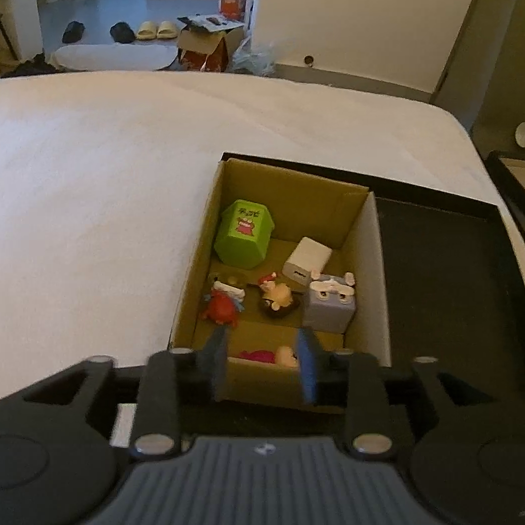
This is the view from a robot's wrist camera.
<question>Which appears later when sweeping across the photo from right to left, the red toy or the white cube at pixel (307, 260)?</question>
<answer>the red toy</answer>
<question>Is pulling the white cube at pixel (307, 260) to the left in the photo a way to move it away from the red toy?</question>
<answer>no</answer>
